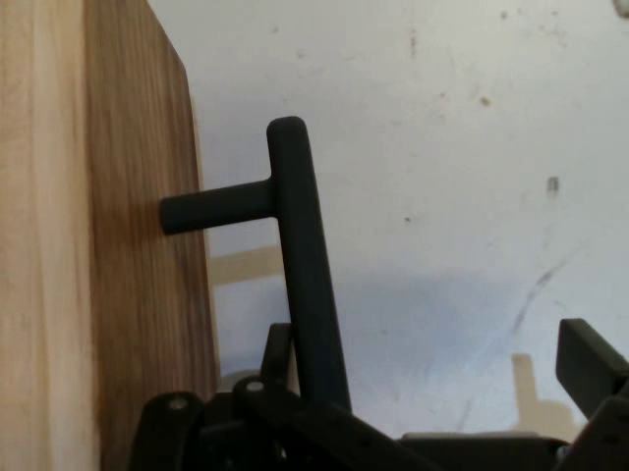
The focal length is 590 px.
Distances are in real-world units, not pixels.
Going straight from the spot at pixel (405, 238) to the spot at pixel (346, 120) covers 66 millimetres.
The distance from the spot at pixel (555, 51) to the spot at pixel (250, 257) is 170 millimetres.
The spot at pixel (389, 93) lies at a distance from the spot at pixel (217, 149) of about 87 millimetres.
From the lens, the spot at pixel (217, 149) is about 289 millimetres away.
